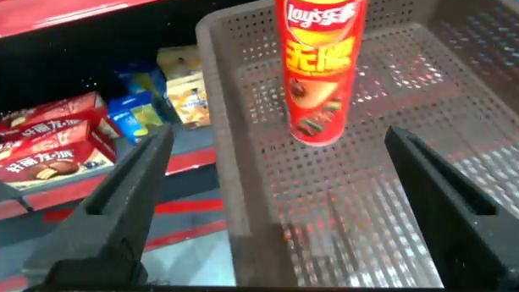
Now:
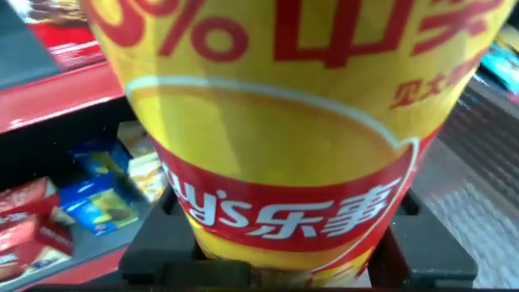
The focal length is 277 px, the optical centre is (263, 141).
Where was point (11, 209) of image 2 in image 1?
[68, 115]
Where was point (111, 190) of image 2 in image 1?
[150, 106]
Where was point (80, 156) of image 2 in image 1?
[124, 76]
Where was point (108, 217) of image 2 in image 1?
[146, 131]
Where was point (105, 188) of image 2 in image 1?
[145, 103]
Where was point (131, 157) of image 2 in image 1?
[167, 80]
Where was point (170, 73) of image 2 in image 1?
out of view
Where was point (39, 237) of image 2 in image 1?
[90, 139]
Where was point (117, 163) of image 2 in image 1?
[155, 86]
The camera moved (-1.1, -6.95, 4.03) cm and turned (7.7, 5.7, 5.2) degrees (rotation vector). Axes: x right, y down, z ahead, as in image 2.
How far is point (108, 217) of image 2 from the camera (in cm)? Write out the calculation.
Same point in image 1: (146, 131)
Lens distortion: small
Corrected for the turn = (146, 131) rotated by (-7.7, -5.7, -5.2) degrees = (112, 181)
Parallax in y = 181 - 217 = -36 px
Pixels from centre = 181 - 141 = 40 px
Depth = (focal length × move down - pixels from centre × move ahead) / parallax = (277 × (-6.95) - 40 × 4.03) / (-36) = (-1925.15 - 161.2) / (-36) = -2086.35 / (-36) = 58.0 cm
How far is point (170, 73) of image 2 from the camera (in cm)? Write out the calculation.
Same point in image 1: out of view, so can't triangulate
Depth ≈ 3.9 cm
